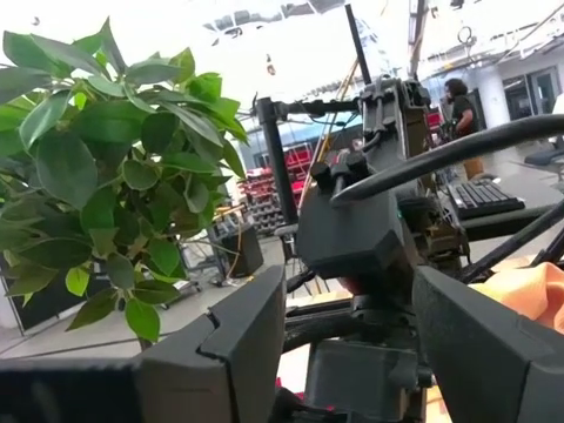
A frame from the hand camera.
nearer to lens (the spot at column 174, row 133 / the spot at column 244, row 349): the spot at column 244, row 349
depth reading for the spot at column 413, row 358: 18.2 cm
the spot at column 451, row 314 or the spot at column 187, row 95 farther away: the spot at column 187, row 95
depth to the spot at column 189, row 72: 25.2 cm
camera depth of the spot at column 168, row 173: 24.7 cm
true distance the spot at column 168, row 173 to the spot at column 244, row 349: 19.7 cm
